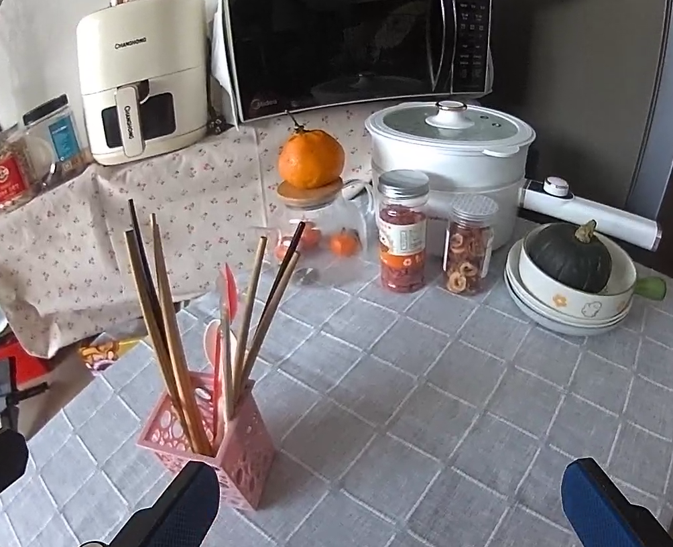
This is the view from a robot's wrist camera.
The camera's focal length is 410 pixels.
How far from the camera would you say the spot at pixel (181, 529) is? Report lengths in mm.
81 mm
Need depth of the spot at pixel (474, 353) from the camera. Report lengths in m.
0.431 m
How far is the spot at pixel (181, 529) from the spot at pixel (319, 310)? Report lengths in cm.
43.4 cm
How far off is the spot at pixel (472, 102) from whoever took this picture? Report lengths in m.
0.794 m
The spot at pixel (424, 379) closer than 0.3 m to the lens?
no
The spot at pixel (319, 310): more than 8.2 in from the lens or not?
yes
